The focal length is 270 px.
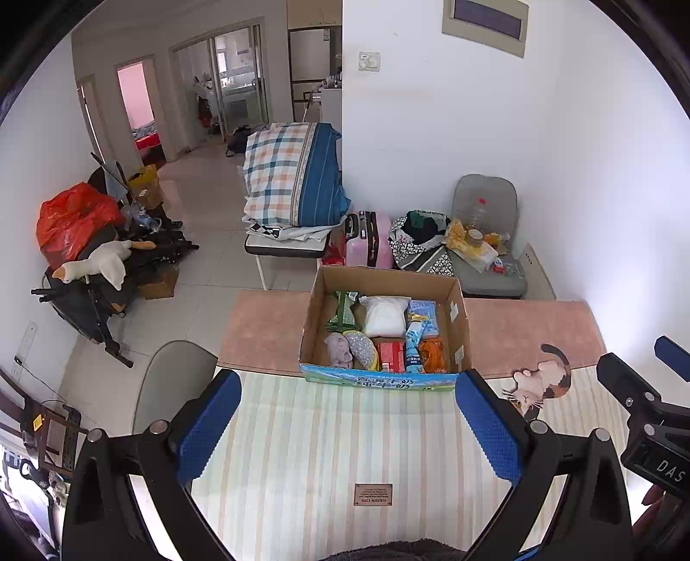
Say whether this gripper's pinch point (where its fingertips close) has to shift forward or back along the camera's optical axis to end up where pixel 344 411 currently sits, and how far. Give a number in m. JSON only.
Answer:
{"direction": "forward", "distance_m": 0.385}

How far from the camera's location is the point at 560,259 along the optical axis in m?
0.862

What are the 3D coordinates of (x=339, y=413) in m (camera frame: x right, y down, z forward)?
(-0.017, 0.253, 0.512)

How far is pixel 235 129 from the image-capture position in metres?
3.419

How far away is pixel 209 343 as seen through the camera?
1.389 m

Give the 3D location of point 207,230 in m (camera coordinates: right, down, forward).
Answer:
(-1.230, -0.542, 2.047)

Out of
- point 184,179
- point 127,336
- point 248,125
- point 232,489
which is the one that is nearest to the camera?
point 232,489

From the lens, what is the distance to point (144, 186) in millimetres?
1526

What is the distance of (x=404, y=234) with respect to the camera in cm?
128.7

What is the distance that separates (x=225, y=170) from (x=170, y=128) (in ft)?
5.806

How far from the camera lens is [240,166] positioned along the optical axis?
2848 millimetres

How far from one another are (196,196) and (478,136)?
2.738 m

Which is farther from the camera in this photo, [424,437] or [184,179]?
[184,179]

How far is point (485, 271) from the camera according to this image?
115.4cm

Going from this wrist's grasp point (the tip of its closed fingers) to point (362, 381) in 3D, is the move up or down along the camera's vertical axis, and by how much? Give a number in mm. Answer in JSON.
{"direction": "down", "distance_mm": 142}

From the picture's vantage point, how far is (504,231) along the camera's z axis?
1224mm

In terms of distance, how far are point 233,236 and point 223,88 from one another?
3053 millimetres

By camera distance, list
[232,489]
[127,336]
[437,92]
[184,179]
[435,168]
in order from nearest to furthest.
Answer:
[232,489]
[437,92]
[435,168]
[127,336]
[184,179]

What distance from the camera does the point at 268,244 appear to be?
1265 mm

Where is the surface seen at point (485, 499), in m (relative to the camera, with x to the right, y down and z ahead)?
(0.292, 0.437, 0.371)

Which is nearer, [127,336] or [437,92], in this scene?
[437,92]

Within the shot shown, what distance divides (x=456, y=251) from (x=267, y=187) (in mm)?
971

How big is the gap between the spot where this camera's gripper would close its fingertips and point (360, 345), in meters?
0.443

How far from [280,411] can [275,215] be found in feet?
3.148

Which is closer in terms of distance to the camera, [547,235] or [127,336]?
[547,235]

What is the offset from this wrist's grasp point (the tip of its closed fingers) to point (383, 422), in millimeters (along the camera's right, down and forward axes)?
(75, 235, 369)

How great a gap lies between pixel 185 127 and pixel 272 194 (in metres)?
3.749
